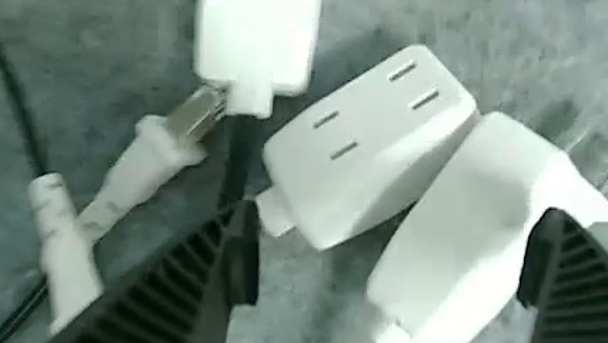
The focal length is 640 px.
The real width of the two-slot socket block is roughly 1.3in.
The actual length of the two-slot socket block is close to 2.0in.
From the slim white plug seen at (160, 155) to the two-slot socket block seen at (353, 145) it is 1.9in.
